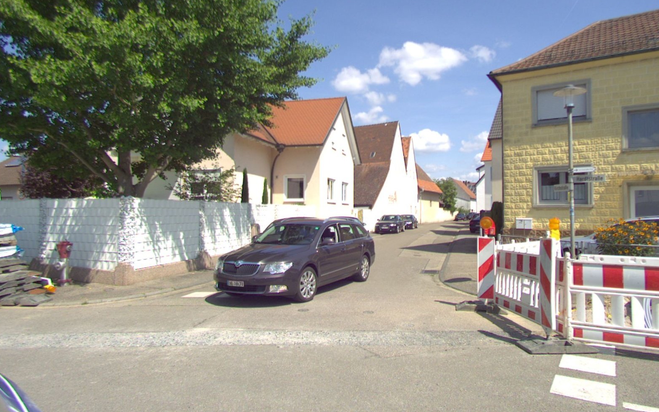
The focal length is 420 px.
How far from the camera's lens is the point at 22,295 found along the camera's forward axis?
343 inches

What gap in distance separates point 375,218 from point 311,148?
13592 millimetres

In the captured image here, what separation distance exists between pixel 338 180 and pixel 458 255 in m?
10.8

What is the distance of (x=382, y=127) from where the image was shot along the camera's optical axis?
1750 inches

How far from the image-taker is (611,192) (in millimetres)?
13394

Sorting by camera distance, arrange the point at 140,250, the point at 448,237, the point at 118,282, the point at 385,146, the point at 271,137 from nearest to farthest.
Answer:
the point at 118,282
the point at 140,250
the point at 271,137
the point at 448,237
the point at 385,146

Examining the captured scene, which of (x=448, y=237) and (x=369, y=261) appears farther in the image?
(x=448, y=237)

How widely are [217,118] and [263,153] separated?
11.5 meters

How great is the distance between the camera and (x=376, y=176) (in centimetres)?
3829

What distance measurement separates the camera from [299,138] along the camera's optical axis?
74.3 feet

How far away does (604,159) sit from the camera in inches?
532

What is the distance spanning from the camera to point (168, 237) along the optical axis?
11075 mm

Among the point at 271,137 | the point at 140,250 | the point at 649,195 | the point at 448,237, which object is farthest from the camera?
the point at 448,237

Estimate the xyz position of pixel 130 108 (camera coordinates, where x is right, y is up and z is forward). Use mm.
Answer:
(-4520, 2172, 9740)

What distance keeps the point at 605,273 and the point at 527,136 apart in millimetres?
11465

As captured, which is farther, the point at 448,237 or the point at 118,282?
the point at 448,237

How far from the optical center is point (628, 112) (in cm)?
1319

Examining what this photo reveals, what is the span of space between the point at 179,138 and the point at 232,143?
9.12m

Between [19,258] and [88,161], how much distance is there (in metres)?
2.82

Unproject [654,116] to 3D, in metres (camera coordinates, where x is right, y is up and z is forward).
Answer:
(12.19, 3.25, 14.98)

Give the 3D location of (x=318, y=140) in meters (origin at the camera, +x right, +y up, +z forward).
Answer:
(-0.54, 3.38, 22.02)

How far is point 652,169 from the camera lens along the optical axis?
1277 cm

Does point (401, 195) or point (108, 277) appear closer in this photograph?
point (108, 277)
